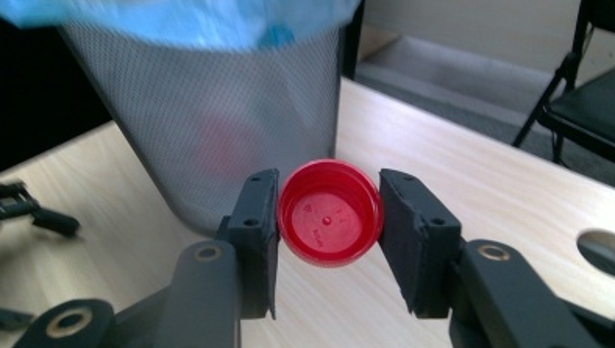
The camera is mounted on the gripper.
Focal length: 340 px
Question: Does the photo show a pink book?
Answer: No.

